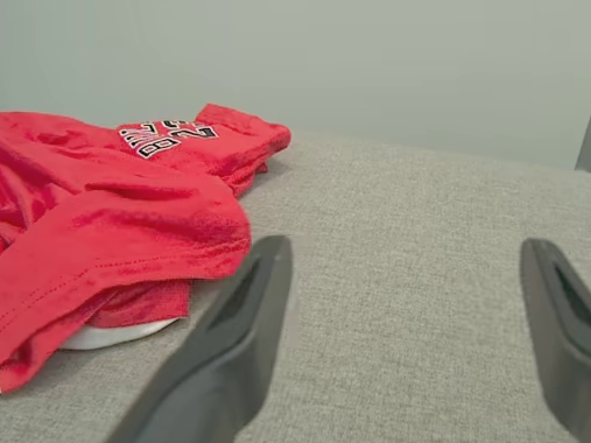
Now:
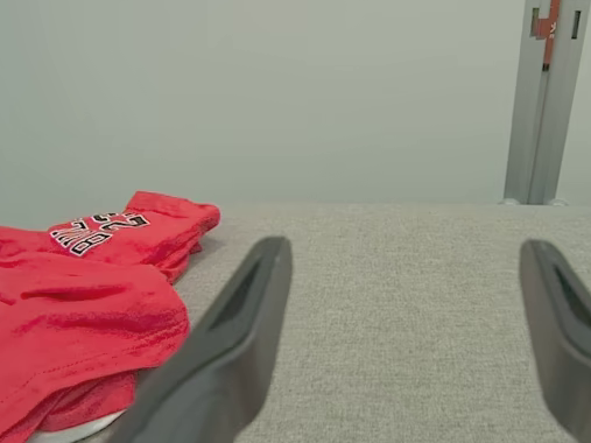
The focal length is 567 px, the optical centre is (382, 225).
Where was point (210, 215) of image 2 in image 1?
[280, 136]
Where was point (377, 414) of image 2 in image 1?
[436, 365]
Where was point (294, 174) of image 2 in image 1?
[362, 113]
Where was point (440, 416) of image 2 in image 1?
[503, 379]
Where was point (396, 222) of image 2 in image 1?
[471, 172]
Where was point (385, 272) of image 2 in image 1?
[455, 221]
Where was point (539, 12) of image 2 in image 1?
out of view
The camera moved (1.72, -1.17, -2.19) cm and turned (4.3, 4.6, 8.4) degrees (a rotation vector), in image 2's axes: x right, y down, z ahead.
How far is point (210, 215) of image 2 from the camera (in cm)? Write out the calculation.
Match in image 1: (280, 136)
Lens distortion: small
Corrected for the turn = (280, 136) rotated by (-4.3, -4.6, -8.4) degrees = (224, 197)
Shift in y = 197 - 215 = -18 px
Pixels from centre = 197 - 225 = -28 px
Depth = (focal length * move down - pixels from centre * move ahead) / shift = (567 * (-1.17) - (-28) * (-2.19)) / (-18) = (-663.39 - 61.32) / (-18) = -724.71 / (-18) = 40.3 cm
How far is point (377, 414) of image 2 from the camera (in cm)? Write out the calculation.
Match in image 1: (436, 365)
Lens distortion: small
Corrected for the turn = (436, 365) rotated by (-4.3, -4.6, -8.4) degrees = (414, 404)
Shift in x = 414 - 377 = 37 px
Pixels from centre = 414 - 382 = 32 px
Depth = (focal length * move right - pixels from centre * move ahead) / shift = (567 * 1.72 - 32 * (-2.19)) / 37 = (975.24 - (-70.08)) / 37 = 1045.32 / 37 = 28.3 cm
